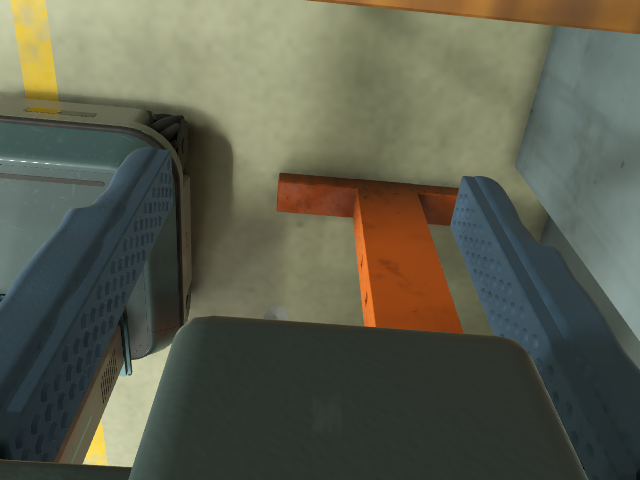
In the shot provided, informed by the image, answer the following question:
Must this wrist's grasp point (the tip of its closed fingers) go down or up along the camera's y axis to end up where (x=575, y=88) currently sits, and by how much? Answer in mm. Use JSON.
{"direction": "up", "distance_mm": 266}

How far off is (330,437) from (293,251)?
56.87 inches

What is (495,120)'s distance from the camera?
130.9 cm

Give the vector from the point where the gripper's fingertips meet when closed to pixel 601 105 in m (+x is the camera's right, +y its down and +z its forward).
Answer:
(0.474, -0.212, 0.818)

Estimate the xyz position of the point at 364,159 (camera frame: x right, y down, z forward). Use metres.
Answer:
(0.103, -0.186, 1.356)

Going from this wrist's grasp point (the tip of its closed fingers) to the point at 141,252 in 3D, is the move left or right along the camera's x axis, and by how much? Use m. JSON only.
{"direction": "left", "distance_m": 0.040}

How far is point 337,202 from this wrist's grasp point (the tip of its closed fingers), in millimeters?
1191

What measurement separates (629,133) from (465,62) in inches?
17.32

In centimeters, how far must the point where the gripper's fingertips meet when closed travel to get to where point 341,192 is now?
118.0

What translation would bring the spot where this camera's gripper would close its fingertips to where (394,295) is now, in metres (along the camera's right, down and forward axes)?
(0.127, 0.108, 0.820)

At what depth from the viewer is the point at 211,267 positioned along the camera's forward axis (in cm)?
150.7

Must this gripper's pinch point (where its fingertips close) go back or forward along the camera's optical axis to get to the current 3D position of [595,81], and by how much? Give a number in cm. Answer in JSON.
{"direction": "forward", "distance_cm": 84.4}

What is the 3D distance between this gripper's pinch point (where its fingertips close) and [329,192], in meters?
1.179

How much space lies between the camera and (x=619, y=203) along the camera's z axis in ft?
2.978

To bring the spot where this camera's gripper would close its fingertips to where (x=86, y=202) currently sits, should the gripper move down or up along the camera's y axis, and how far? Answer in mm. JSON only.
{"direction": "up", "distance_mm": 57}

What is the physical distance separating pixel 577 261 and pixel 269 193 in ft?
2.322

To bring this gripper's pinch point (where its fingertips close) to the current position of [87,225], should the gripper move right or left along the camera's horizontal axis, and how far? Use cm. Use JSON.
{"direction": "left", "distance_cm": 4.7}

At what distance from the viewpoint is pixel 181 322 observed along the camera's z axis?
4.486ft

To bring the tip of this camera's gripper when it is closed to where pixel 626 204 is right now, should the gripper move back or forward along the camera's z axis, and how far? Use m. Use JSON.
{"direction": "forward", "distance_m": 0.720}

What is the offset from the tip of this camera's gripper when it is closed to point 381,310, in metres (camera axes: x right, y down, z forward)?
(0.101, 0.129, 0.780)
